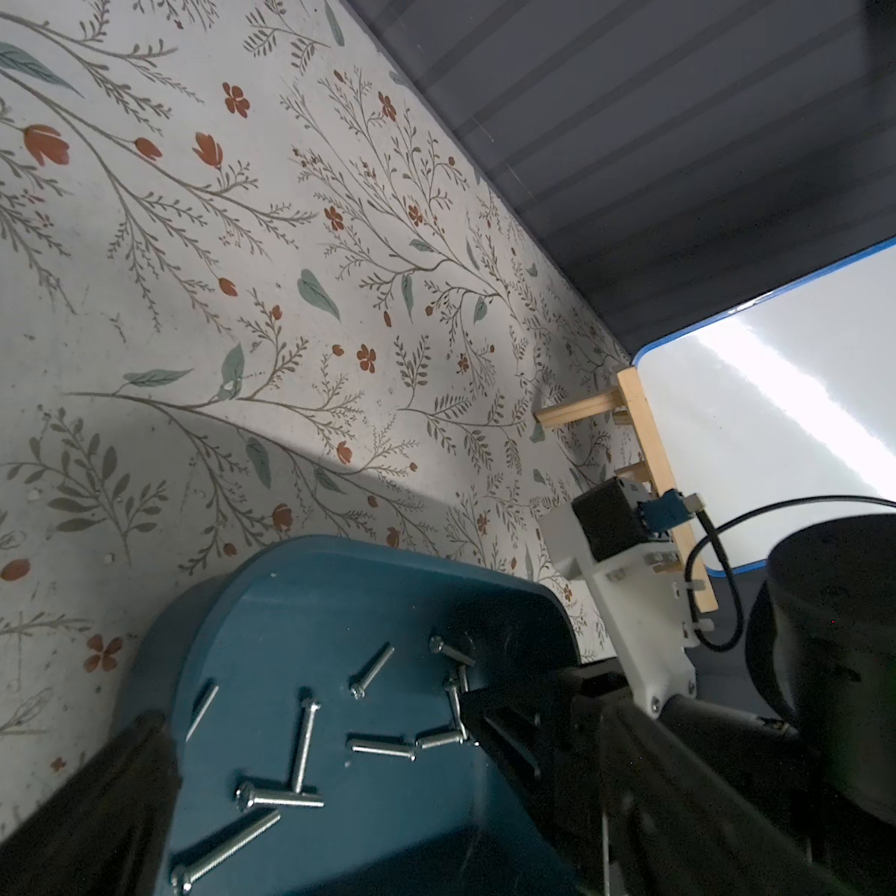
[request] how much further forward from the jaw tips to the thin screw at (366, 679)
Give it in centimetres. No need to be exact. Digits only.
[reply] 11
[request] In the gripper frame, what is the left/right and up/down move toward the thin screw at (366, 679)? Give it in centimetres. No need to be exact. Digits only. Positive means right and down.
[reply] (-1, 11)
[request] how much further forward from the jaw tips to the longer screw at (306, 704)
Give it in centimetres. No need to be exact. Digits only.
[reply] 8
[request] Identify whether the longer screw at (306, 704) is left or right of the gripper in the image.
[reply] left
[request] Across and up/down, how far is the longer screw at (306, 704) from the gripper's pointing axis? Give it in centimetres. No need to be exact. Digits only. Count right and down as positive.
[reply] (-3, 10)
